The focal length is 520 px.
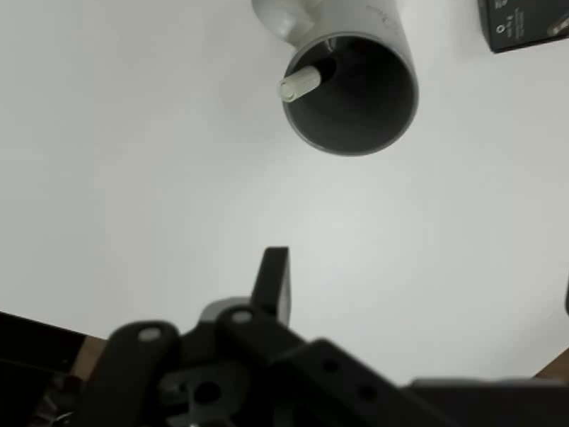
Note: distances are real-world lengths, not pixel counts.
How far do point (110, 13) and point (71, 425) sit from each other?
1.358 feet

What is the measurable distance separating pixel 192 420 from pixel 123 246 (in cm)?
53.2

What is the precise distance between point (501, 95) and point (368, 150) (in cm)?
17.3

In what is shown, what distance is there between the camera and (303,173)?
1.681 feet

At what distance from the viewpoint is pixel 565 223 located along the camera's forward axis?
50.5cm

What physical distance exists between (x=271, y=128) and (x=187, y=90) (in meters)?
0.081

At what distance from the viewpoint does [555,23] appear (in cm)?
35.3

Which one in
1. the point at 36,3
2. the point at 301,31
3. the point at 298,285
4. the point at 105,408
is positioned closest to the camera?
the point at 105,408

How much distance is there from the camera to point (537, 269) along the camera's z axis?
551mm

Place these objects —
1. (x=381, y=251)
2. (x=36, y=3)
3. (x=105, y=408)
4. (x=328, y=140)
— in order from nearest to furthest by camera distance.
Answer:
(x=105, y=408) → (x=328, y=140) → (x=36, y=3) → (x=381, y=251)

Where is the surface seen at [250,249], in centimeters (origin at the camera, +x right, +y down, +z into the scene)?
(-3.8, 4.1, 59.4)

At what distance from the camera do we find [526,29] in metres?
0.358

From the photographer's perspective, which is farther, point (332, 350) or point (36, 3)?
point (36, 3)

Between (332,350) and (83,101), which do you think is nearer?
(332,350)

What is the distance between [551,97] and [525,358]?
0.380 meters

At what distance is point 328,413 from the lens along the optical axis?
0.272ft

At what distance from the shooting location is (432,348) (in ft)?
2.186

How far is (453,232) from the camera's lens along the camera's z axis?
1.753ft

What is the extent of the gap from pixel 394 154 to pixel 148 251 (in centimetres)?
31.4

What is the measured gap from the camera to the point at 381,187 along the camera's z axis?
51.0 cm

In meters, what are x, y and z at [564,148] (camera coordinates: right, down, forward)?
(0.255, -0.059, 0.451)

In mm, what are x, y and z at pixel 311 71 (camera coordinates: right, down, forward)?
(16, -83, 303)

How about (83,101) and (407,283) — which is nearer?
(83,101)
